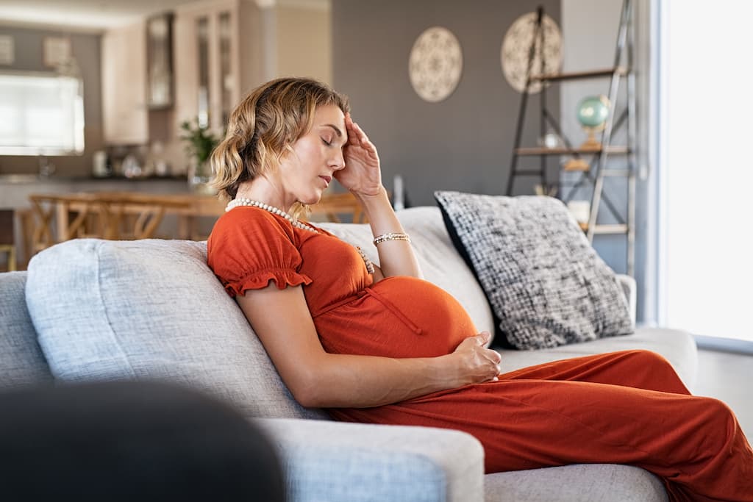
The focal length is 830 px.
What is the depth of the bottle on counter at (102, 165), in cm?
1051.6
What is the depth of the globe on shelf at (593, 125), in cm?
520.7
